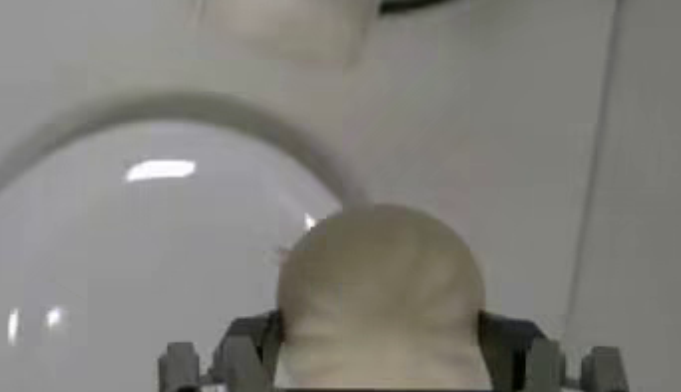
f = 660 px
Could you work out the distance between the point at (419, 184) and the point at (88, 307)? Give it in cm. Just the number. 27.1
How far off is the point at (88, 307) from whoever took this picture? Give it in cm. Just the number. 47.6
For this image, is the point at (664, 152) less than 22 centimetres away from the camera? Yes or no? No
